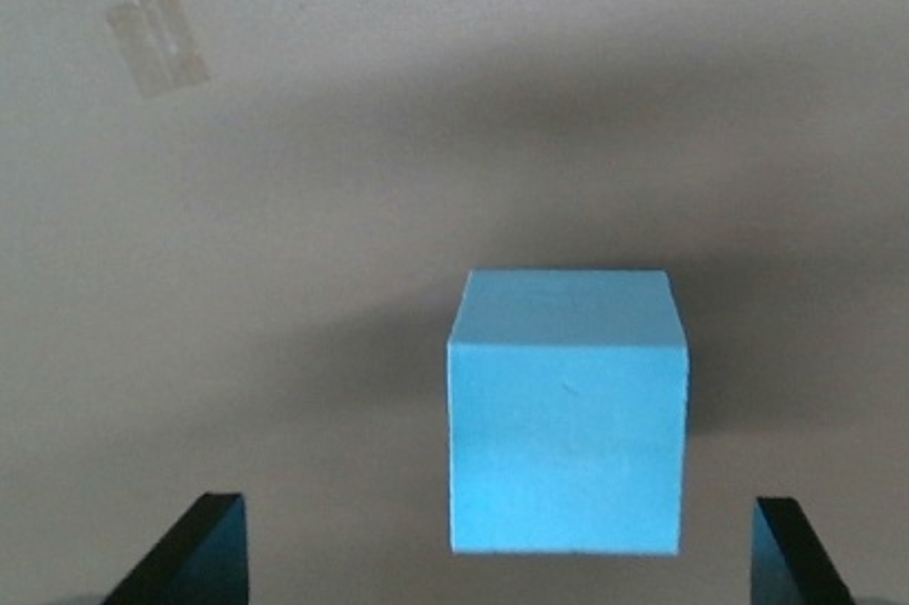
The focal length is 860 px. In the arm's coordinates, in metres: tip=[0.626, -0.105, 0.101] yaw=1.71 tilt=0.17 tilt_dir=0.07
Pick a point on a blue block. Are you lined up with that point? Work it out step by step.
Blue block: pixel (570, 413)
Spot straight below the gripper: (513, 422)
Offset right in the picture ≈ 0.012 m
Offset up in the picture ≈ 0.002 m
Picture right, in the arm's axes = (cos(yaw), sin(yaw)) = (cos(1.71), sin(1.71)) = (-0.139, 0.990)
Picture up, in the arm's axes = (-sin(yaw), cos(yaw)) = (-0.990, -0.139)
Move = offset right · picture right + offset up · picture up = 0.012 · (-0.139, 0.990) + 0.002 · (-0.990, -0.139) = (-0.004, 0.012) m
Target = tip + move = (0.626, -0.105) + (-0.004, 0.012) = (0.622, -0.093) m
Length of the move = √((-0.004)² + 0.012²) = 0.013 m
Lined up (within 0.02 m)? 0.013 < 0.02, so yes
